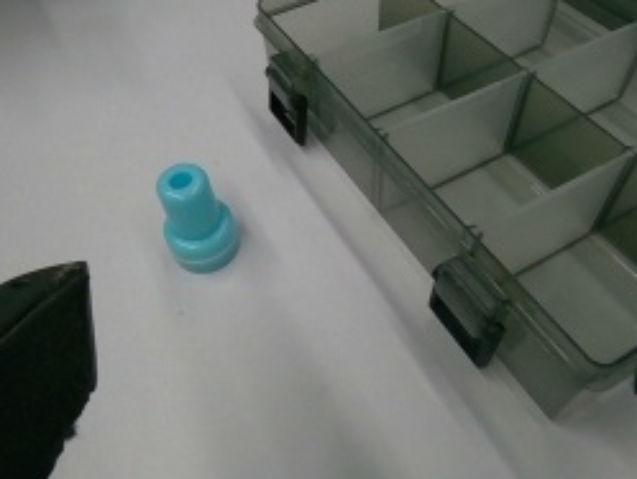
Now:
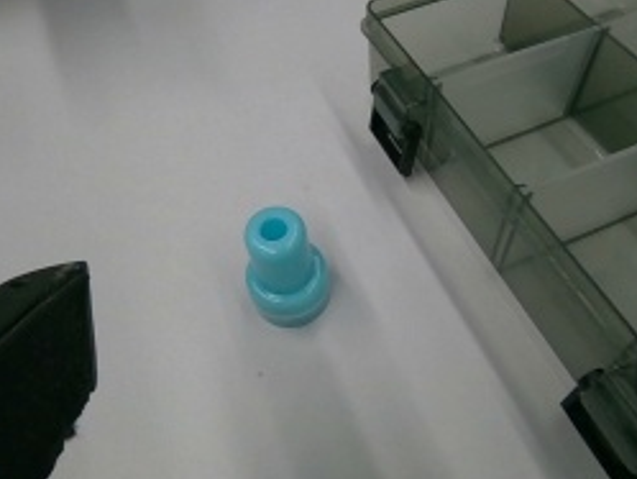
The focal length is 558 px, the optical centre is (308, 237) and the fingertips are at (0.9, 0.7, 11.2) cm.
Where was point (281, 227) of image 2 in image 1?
[187, 178]
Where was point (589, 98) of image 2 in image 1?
[451, 74]
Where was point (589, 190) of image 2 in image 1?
[441, 134]
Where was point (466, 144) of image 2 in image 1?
[345, 110]
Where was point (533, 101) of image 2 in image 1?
[403, 76]
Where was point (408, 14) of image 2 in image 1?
[294, 11]
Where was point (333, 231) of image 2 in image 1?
[241, 194]
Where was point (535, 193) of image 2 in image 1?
[391, 134]
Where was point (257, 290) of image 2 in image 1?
[173, 241]
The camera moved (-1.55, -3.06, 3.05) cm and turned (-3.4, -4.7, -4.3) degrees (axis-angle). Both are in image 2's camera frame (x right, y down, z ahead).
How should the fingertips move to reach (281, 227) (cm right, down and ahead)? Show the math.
Same point in image 1: (187, 178)
Lens distortion: small
Without the rotation = (187, 178) rotated by (3.4, 4.7, 4.3) degrees = (239, 138)
Parallax in y = 138 - 227 = -89 px
Pixels from centre = 138 - 237 = -99 px
Depth = (focal length · move down - pixels from centre · move ahead) / parallax = (558 · (-3.06) - (-99) · 3.05) / (-89) = (-1707.48 - (-301.95)) / (-89) = -1405.53 / (-89) = 15.8 cm
Right of the camera = (x - centre x) · depth / focal length = (281 - 308) · 15.8 / 558 = -0.8 cm
Down from the camera = (y - centre y) · depth / focal length = (227 - 237) · 15.8 / 558 = -0.3 cm
Offset = (right, down, depth) - fingertips = (-0.8, -0.3, 15.8) - (0.9, 0.7, 11.2) = (-1.7, -1.0, 4.6) cm
Between the fingers? no
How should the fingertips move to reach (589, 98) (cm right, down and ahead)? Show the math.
Same point in image 1: (451, 74)
Lens distortion: small
Without the rotation = (451, 74) rotated by (3.4, 4.7, 4.3) degrees = (518, 46)
Parallax in x = 518 - 589 = -71 px
Pixels from centre = 518 - 308 = 210 px
Depth = (focal length · move right - pixels from centre · move ahead) / parallax = (558 · (-1.55) - 210 · 3.05) / (-71) = (-864.9 - 640.5) / (-71) = -1505.4 / (-71) = 21.2 cm
Right of the camera = (x - centre x) · depth / focal length = (589 - 308) · 21.2 / 558 = 10.7 cm
Down from the camera = (y - centre y) · depth / focal length = (98 - 237) · 21.2 / 558 = -5.3 cm
Offset = (right, down, depth) - fingertips = (10.7, -5.3, 21.2) - (0.9, 0.7, 11.2) = (9.8, -6.0, 10.0) cm
Between the fingers? no
